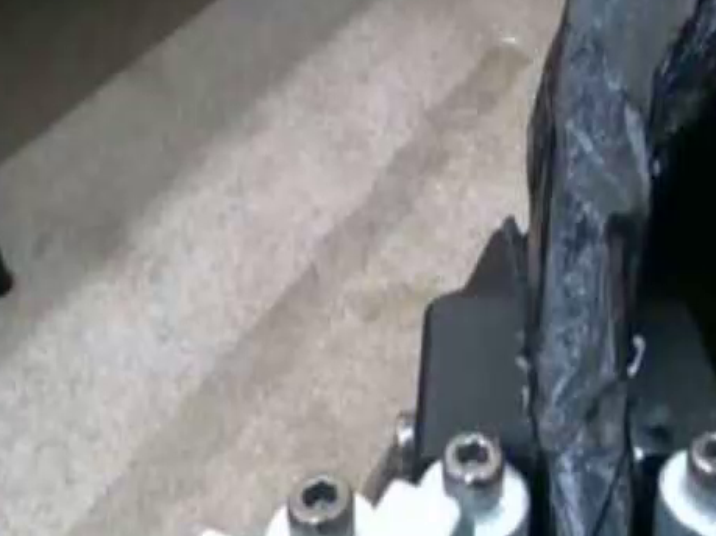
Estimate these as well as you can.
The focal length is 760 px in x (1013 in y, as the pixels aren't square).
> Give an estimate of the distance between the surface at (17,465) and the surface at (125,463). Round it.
0.07 meters
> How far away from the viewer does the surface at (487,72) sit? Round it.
0.83 meters
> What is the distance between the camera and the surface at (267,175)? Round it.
0.74 meters
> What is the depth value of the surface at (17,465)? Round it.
0.56 meters
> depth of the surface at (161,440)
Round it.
0.57 meters
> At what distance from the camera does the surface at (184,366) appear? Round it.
0.60 meters
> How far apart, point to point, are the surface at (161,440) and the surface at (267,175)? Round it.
0.24 meters
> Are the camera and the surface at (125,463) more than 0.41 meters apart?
yes
